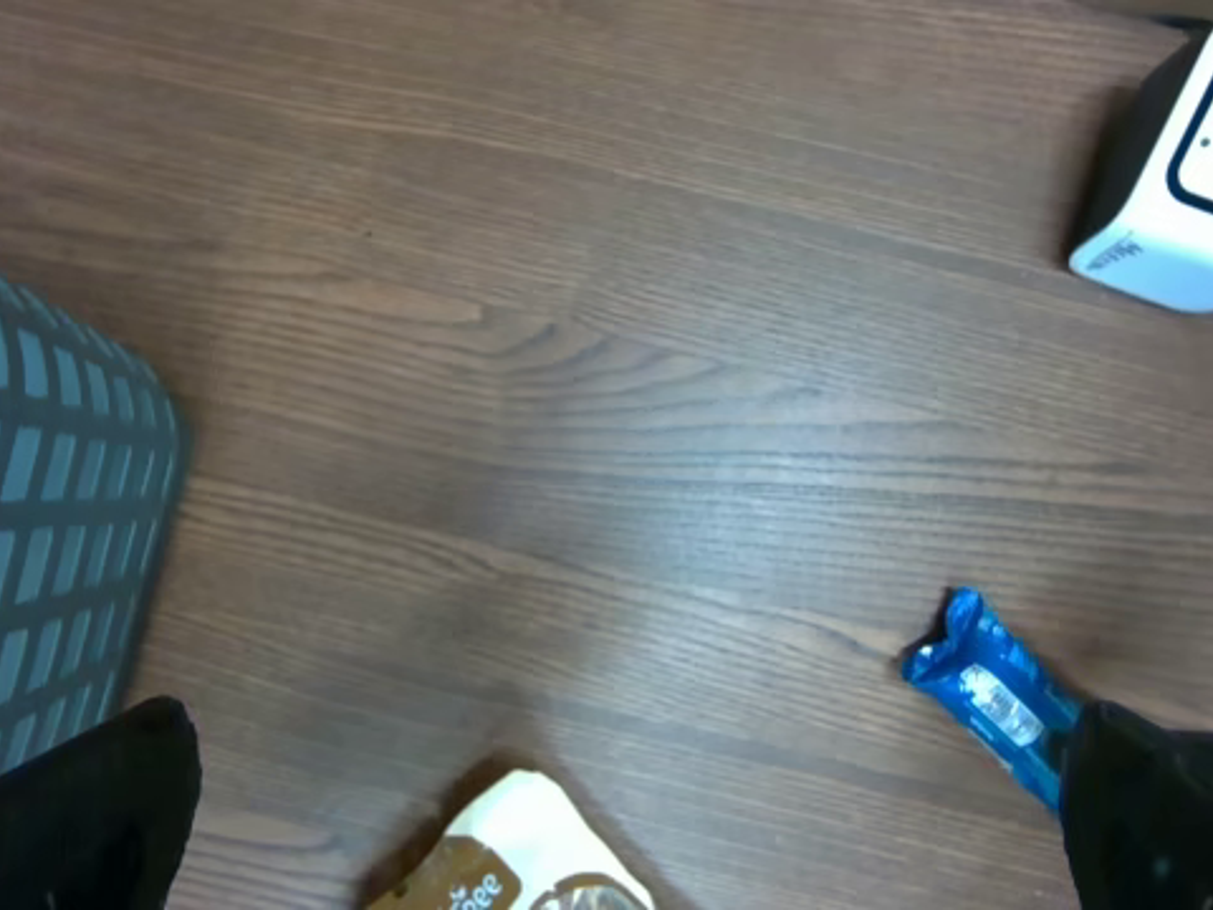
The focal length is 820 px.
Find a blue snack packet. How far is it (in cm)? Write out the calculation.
Location: (971, 666)
Edge pixels: (974, 734), (1037, 665)
Apparent size = sqrt((1037 - 974)^2 + (734 - 665)^2) = 93 px
True size ≈ 4.9 cm
Distance = focal length * true size / apparent size = 820 * 4.9 / 93 = 43.2 cm
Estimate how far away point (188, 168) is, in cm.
44.0
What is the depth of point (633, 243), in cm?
44.9
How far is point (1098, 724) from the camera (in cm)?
8.6
